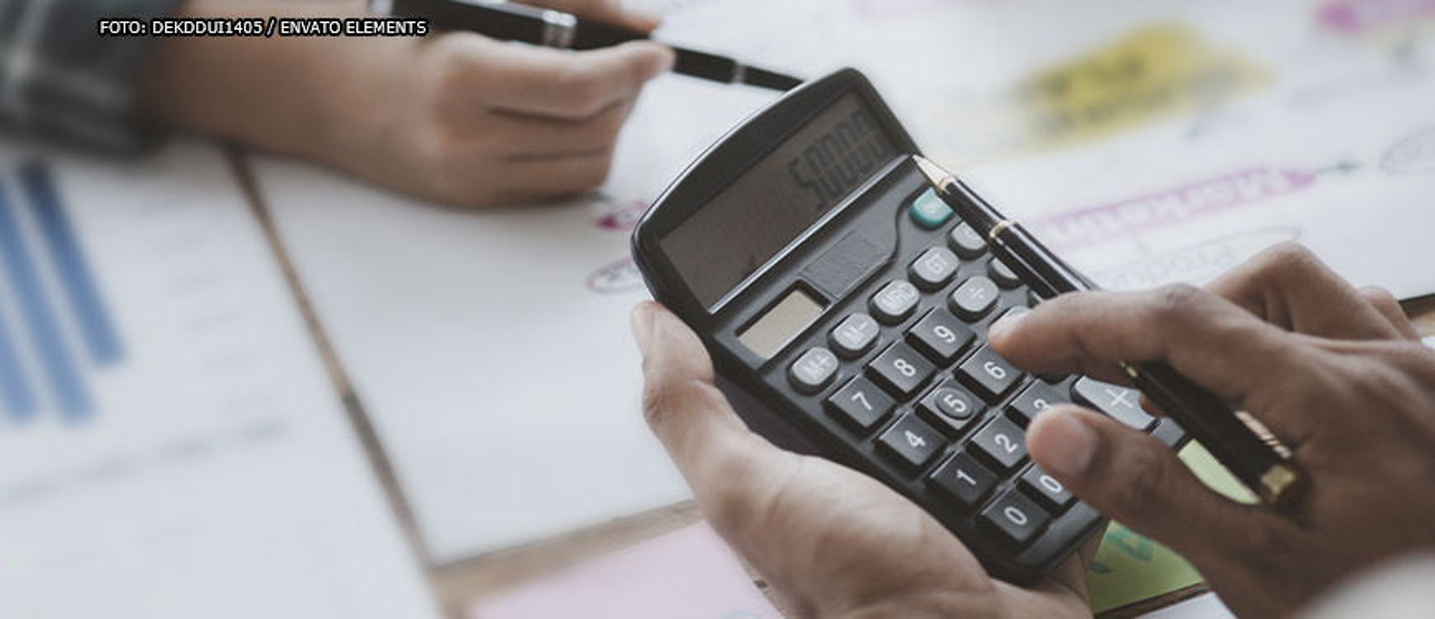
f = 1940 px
larger_object the black calculator seen at x=866, y=322 vs the black pen seen at x=1150, y=373	black calculator
distance camera to the black pen seen at x=1150, y=373 (cm)	47.7
